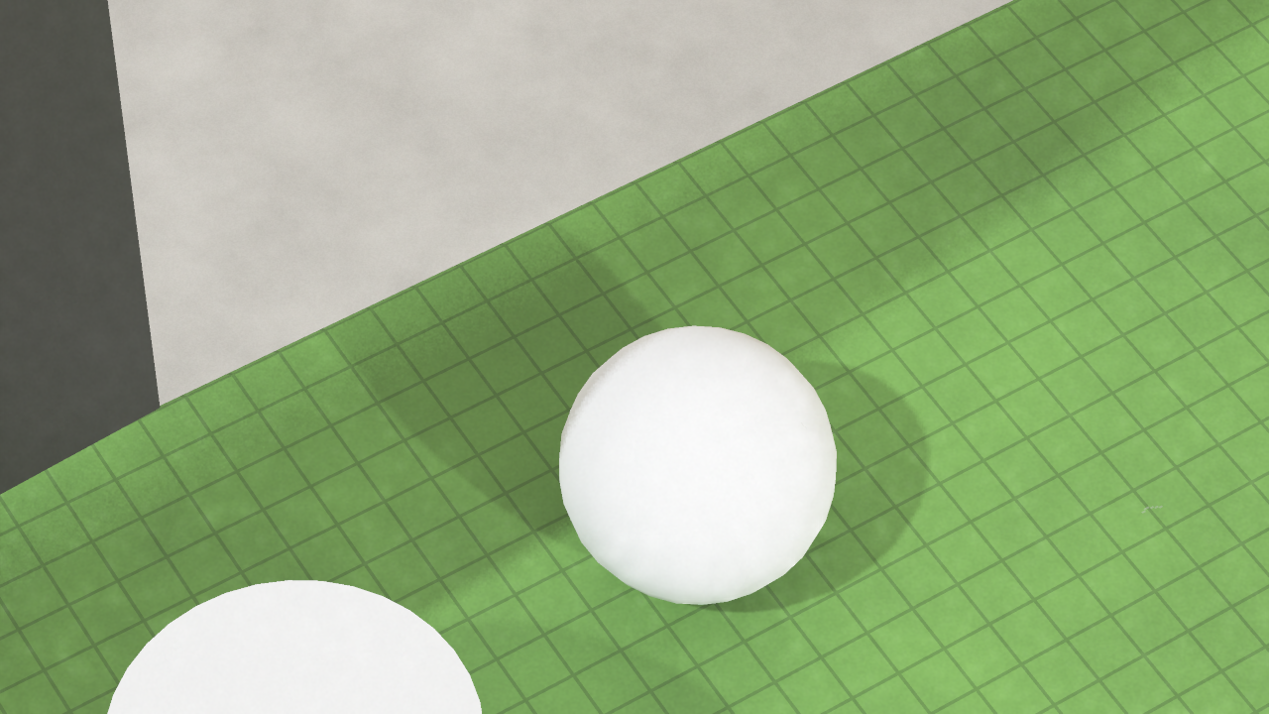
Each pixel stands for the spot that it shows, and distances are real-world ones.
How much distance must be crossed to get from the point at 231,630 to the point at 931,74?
0.449 m

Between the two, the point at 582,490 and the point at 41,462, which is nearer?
the point at 41,462

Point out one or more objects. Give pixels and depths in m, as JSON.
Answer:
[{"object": "ball", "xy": [697, 465], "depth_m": 0.629}]

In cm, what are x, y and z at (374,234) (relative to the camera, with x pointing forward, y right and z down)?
(158.9, -10.9, -5.1)

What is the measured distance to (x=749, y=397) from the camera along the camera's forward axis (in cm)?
63.3

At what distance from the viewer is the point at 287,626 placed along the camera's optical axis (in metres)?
0.305

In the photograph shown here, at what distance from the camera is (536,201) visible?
160.2 cm

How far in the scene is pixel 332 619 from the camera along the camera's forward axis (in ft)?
1.001

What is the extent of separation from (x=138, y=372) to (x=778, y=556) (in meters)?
0.142

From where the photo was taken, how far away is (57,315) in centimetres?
51.8

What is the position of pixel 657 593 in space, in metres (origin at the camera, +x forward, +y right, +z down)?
(0.645, 0.004, 0.040)

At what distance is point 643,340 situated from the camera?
64.8 cm

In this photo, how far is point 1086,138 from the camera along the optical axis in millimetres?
729

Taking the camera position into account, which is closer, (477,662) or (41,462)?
(41,462)

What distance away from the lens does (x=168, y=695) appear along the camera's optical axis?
0.986ft

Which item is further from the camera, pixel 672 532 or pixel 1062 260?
pixel 1062 260

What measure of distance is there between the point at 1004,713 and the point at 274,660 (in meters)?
0.364
